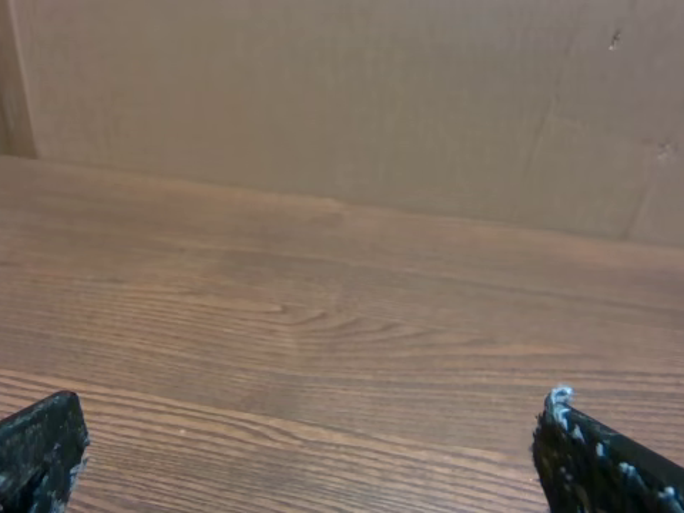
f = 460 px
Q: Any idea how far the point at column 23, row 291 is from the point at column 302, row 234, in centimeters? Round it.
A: 28 centimeters
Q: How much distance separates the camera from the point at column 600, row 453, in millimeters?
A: 77 millimeters
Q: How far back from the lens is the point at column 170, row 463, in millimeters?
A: 263 millimeters
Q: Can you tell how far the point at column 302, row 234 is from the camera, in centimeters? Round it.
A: 53 centimeters
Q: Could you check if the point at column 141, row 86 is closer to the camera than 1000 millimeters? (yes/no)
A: Yes
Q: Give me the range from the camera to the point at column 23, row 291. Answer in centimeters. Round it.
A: 38 centimeters
